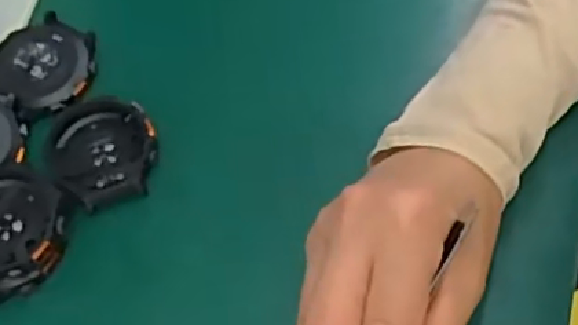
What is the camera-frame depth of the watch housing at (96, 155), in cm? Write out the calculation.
Opposite edges: (95, 98), (95, 211)
Physical span parallel to the image plane ≈ 5.2 cm
Span in pixels = 211 − 98 = 113 px
Focal length ≈ 790 px
Depth = focal length × physical span ÷ span in pixels = 790 × 5.2 ÷ 113 = 36.4 cm
